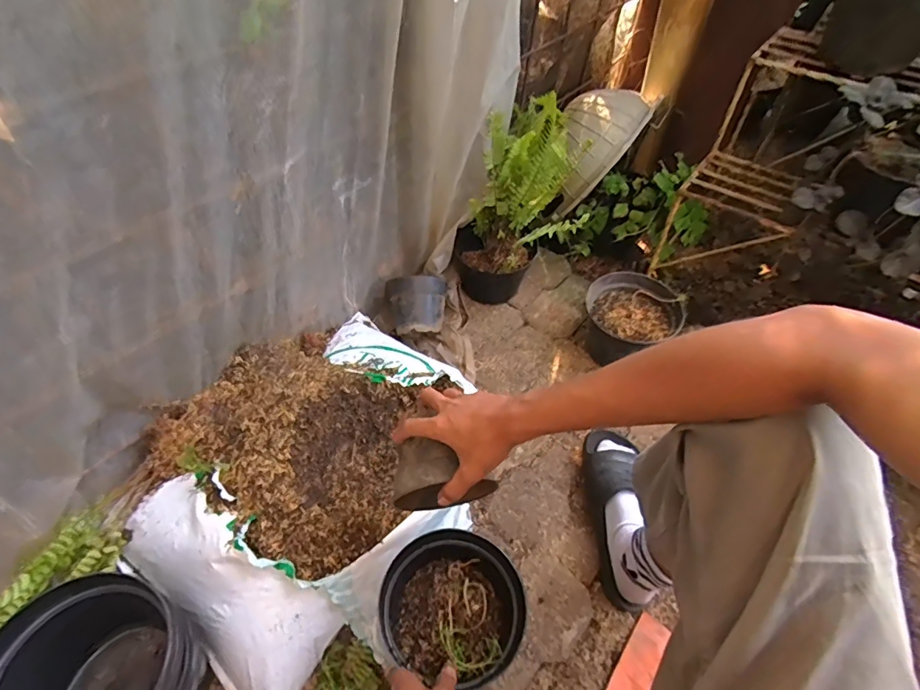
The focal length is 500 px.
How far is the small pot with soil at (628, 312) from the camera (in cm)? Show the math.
Endpoints: (587, 318), (685, 318)
Real span ≈ 19.0 cm
Span in the image = 685 - 587 = 98 px
Distance = focal length × real span / span in the image = 500 × 19.0 / 98 = 96.9 cm
